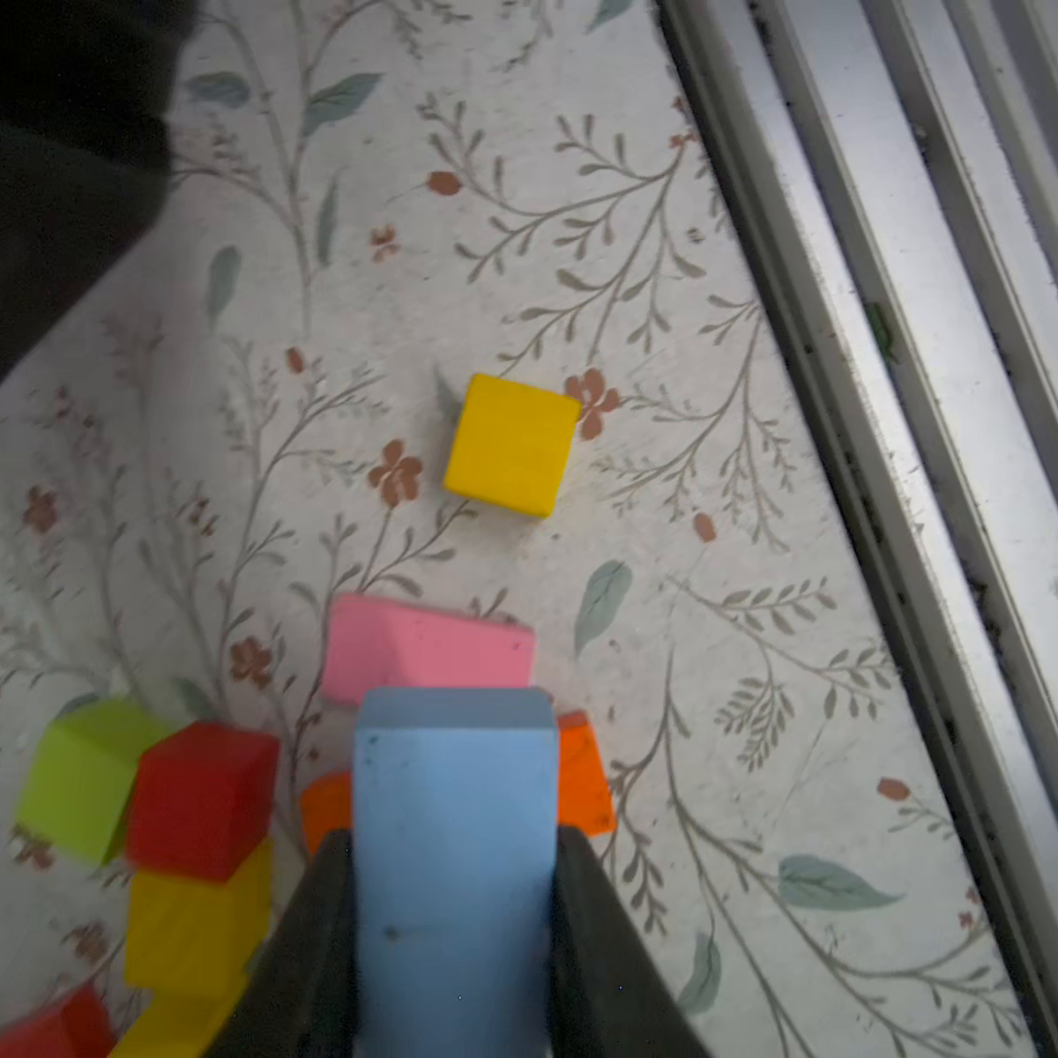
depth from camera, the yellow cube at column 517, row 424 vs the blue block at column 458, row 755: farther
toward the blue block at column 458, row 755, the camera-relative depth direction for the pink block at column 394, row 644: closer
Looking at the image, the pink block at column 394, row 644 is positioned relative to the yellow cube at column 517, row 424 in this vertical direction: down.
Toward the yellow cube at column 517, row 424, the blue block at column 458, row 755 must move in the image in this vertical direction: up.
